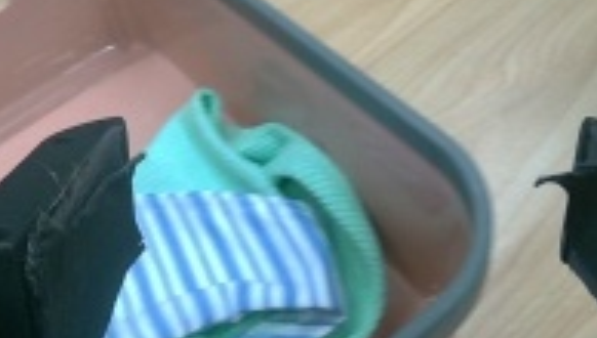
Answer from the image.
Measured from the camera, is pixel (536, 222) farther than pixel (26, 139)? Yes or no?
no
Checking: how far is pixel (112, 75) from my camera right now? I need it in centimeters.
35.0 centimetres
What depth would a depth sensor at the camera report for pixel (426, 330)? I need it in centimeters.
15.4 centimetres
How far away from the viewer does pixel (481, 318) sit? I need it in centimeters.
24.4 centimetres
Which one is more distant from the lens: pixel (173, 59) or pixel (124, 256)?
pixel (173, 59)
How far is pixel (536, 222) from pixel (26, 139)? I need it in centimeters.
24.3 centimetres
